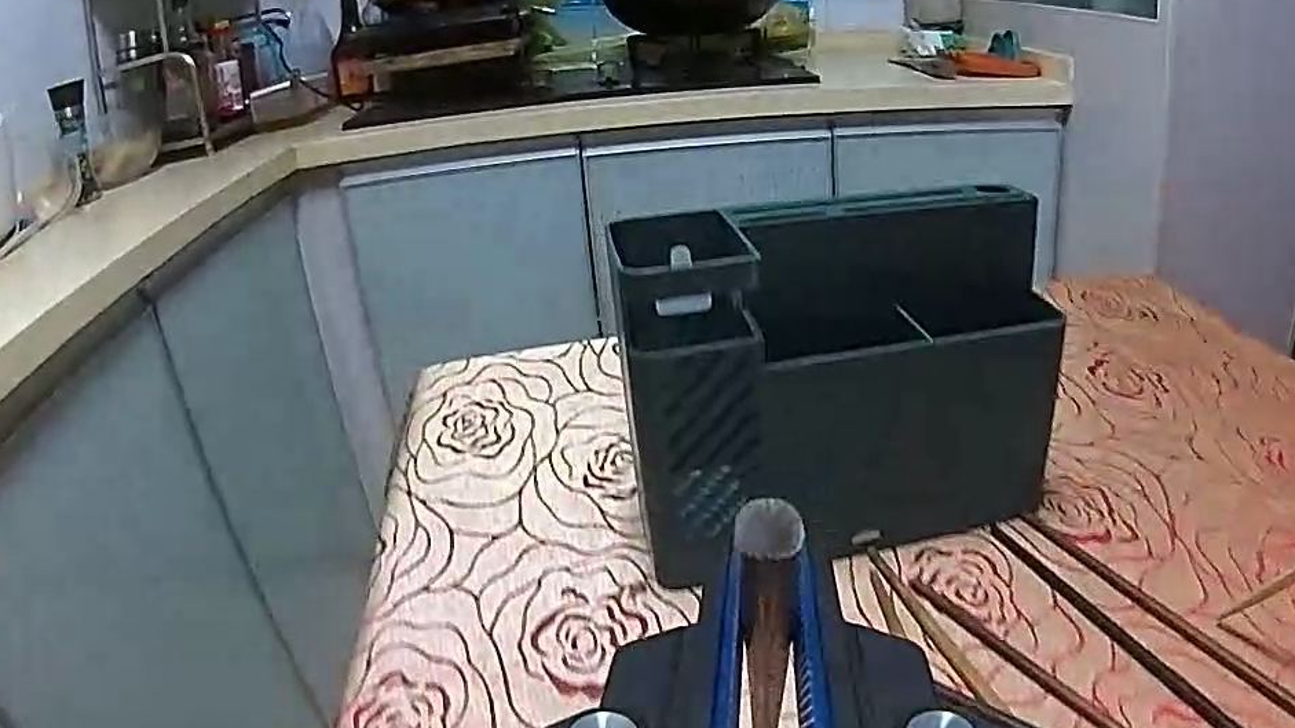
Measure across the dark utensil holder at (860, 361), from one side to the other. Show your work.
True span ≈ 16.6 cm
Edges: (827, 203), (866, 542)
Apparent span = √((866 − 827)² + (542 − 203)²) = 341 px
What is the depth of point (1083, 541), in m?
0.415
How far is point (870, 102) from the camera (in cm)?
119.8
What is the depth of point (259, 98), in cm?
125.7
